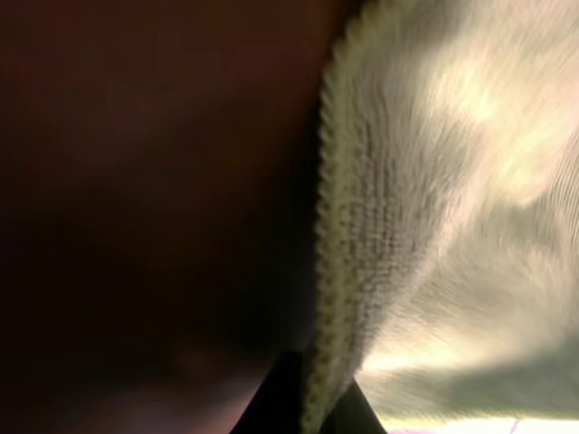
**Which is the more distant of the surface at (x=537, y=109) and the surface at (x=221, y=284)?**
the surface at (x=537, y=109)

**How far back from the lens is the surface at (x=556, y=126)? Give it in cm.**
15.0 cm

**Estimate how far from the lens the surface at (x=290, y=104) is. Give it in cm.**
8.1 cm

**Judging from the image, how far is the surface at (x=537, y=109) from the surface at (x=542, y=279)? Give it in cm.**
7.0 cm

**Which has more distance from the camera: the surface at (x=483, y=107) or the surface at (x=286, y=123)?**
the surface at (x=483, y=107)

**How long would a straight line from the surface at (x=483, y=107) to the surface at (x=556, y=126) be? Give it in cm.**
5.1 cm

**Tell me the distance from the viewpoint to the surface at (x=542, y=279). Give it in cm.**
16.5 cm

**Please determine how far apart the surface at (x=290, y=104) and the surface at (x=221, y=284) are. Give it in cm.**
3.8 cm

